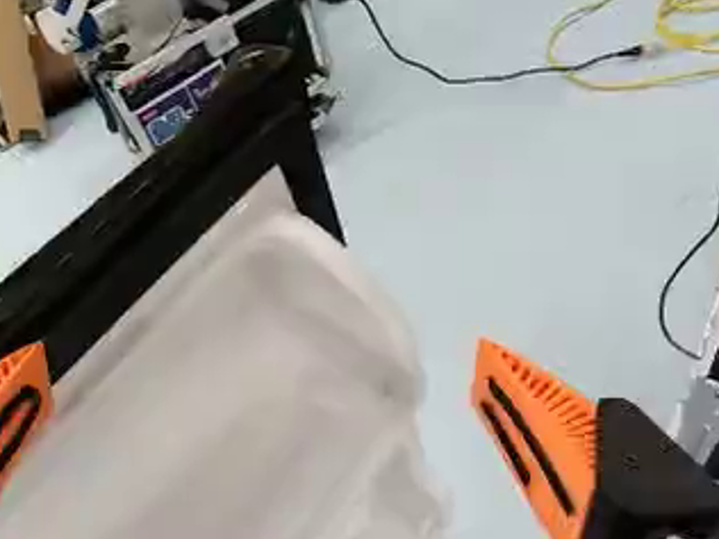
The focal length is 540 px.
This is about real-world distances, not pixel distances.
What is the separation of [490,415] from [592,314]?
0.978 m

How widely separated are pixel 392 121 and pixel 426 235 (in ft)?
1.498

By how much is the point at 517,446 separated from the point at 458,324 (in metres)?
0.951

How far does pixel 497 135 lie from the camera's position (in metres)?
1.446

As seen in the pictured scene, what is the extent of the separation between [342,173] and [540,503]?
1346 millimetres

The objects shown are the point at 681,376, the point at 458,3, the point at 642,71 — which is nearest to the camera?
the point at 681,376

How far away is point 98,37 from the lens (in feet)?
3.928

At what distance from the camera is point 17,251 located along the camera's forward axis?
1.463m

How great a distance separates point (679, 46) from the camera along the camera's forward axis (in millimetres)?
1538

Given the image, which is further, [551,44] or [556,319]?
[551,44]

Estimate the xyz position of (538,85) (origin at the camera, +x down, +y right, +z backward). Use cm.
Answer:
(-49.8, 47.2, -154.0)

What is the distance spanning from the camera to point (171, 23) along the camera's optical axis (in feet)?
4.205

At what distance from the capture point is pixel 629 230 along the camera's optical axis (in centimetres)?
119.3

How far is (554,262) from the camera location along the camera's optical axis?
45.93 inches

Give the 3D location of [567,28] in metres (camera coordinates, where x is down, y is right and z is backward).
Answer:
(-0.713, 0.603, -1.688)

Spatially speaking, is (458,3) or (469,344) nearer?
(469,344)

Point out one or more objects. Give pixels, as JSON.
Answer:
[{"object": "door", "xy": [215, 512]}]

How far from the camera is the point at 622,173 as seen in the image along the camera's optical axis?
1.291 meters
